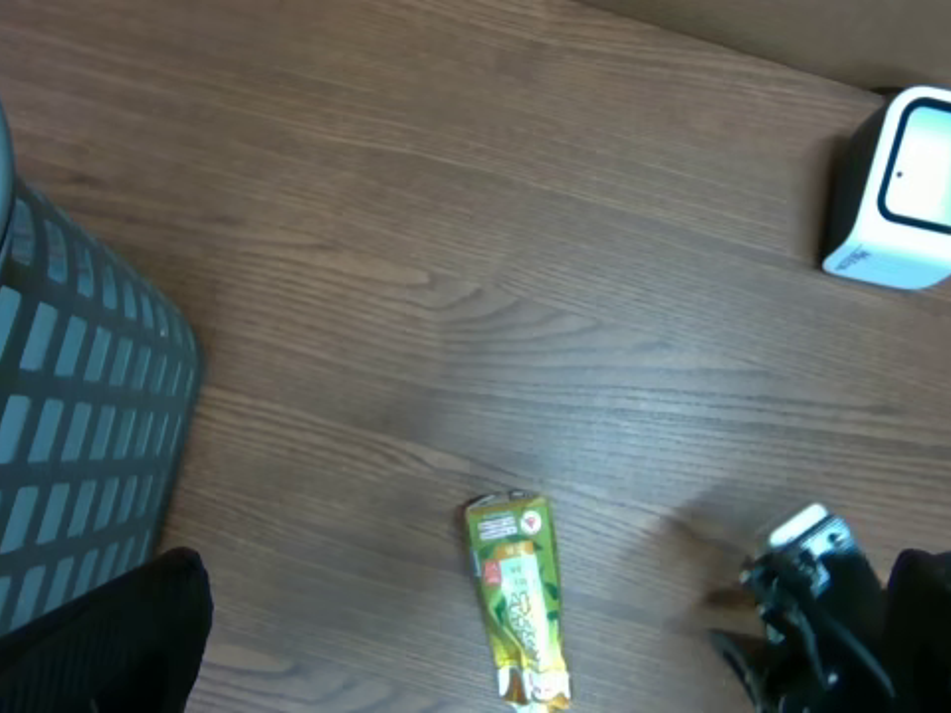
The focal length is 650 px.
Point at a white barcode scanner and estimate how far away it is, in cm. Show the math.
Pixel: (922, 159)
Opposite edges: (886, 285), (942, 89)
Size in the image = sqrt((942 - 886)^2 + (285 - 89)^2) = 204 px
Real size: about 13.9 cm
Distance = focal length * real size / size in the image = 650 * 13.9 / 204 = 44.3 cm
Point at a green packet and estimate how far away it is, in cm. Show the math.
Pixel: (508, 515)
Opposite edges: (484, 609), (558, 596)
Size in the image = sqrt((558 - 484)^2 + (609 - 596)^2) = 75 px
Real size: about 4.8 cm
Distance = focal length * real size / size in the image = 650 * 4.8 / 75 = 41.6 cm
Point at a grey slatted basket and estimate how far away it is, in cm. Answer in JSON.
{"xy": [50, 359], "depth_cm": 25.3}
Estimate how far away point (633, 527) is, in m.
0.461
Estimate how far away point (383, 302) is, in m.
0.472
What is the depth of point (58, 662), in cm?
6.6
